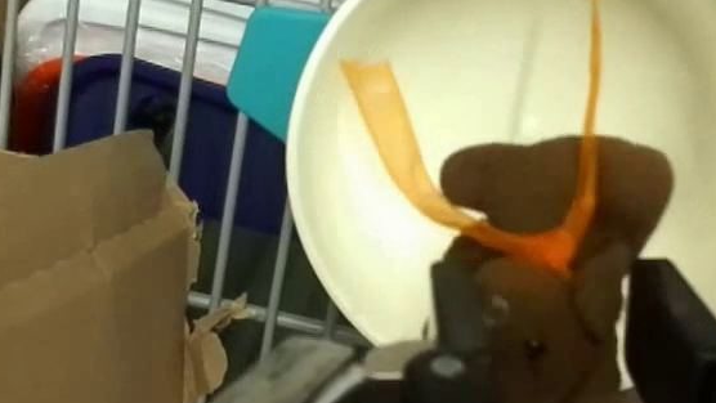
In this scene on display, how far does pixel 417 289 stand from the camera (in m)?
0.265

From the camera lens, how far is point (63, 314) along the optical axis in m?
0.249

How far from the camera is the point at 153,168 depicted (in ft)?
1.001

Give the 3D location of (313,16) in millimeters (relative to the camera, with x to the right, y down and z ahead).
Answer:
(-11, -46, 238)

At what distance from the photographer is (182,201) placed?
0.315 meters

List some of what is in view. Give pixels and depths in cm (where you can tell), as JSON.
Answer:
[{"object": "orange ribbon", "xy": [559, 250]}, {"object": "white bowl", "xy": [707, 85], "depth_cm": 24.1}, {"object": "brown bear", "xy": [547, 299]}]

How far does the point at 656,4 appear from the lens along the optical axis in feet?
0.774

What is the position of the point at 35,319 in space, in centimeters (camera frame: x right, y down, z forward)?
(-8.0, 2.9, 23.7)

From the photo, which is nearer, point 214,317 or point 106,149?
point 106,149

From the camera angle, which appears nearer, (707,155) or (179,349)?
(707,155)

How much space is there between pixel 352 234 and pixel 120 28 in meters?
0.523

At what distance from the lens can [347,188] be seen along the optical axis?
262 millimetres

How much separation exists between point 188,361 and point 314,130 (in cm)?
11.6

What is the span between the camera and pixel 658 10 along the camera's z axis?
0.238 metres

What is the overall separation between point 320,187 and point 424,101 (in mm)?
41

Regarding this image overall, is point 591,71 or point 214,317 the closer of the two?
point 591,71

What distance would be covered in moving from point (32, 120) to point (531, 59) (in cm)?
54.0

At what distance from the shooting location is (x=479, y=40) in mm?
261
